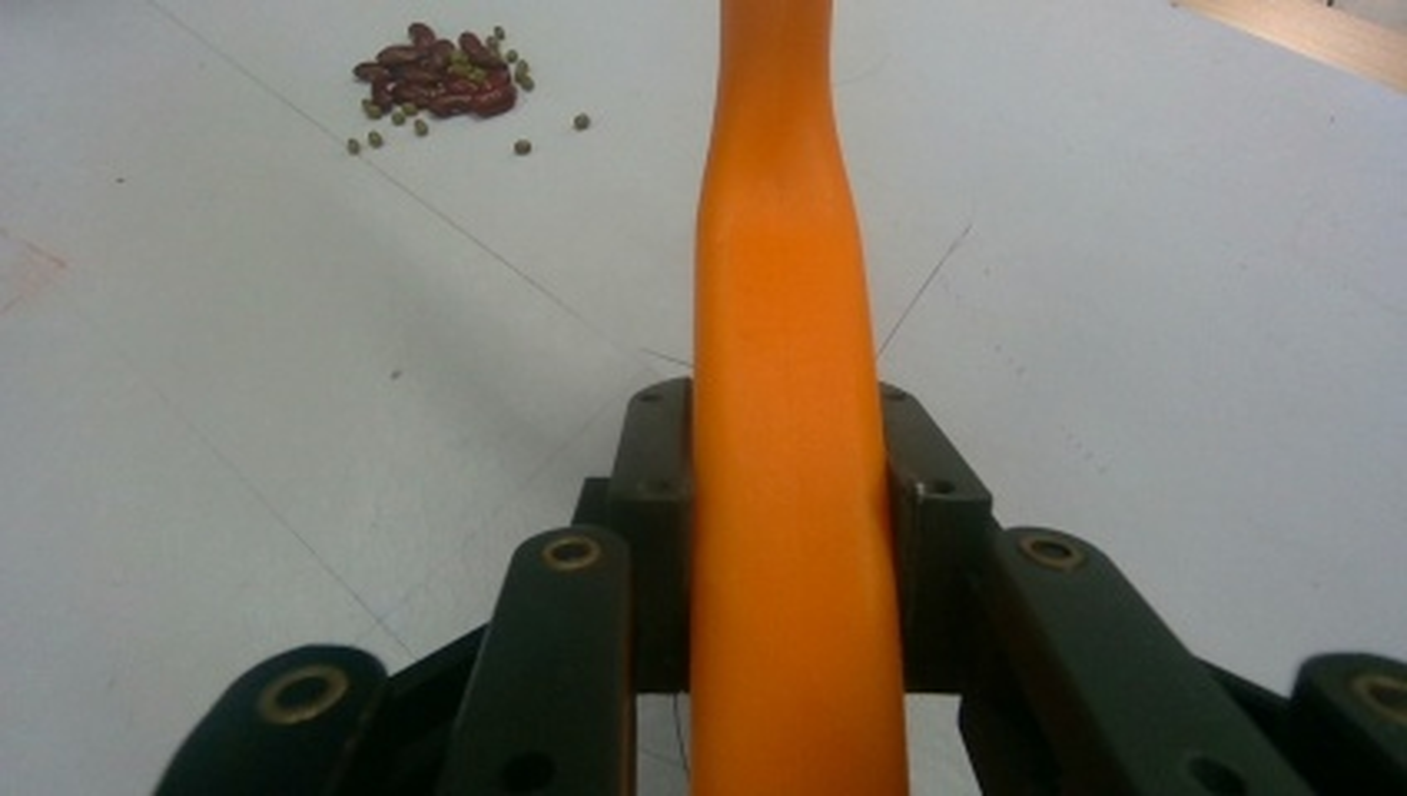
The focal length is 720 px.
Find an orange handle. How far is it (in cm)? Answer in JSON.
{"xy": [794, 668], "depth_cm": 7.3}
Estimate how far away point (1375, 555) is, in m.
0.18
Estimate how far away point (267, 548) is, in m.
0.17
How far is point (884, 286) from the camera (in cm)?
22.3
